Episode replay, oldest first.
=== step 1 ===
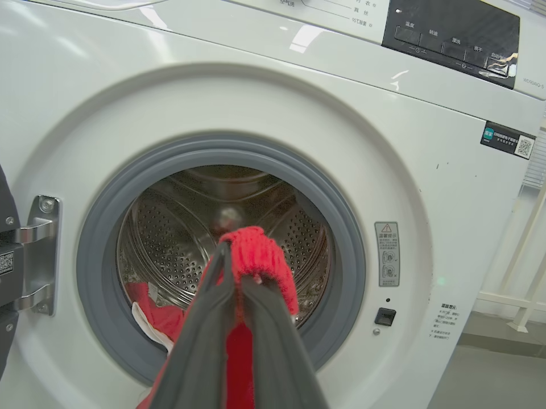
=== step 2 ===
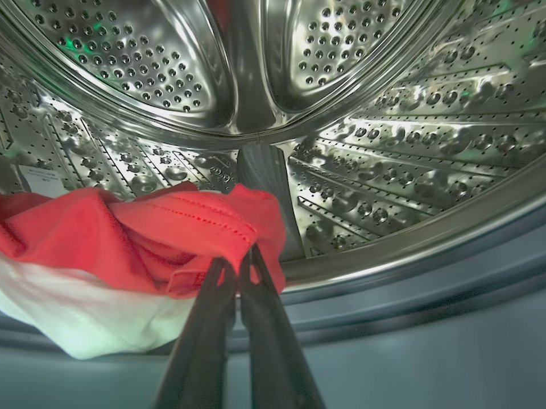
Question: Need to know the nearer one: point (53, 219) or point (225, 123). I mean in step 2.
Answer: point (53, 219)

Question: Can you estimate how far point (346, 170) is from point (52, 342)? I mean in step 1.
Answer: 37.2 centimeters

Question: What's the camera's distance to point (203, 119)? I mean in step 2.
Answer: 35.7 centimeters

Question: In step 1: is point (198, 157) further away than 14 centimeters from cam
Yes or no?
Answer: yes

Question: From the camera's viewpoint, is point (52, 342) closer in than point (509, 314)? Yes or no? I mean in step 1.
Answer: yes

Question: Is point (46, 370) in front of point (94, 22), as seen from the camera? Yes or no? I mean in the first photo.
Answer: no

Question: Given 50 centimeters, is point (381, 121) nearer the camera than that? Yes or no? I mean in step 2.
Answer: yes

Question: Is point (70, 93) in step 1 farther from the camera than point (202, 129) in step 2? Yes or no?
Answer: no

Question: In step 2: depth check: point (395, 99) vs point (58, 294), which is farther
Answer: point (395, 99)

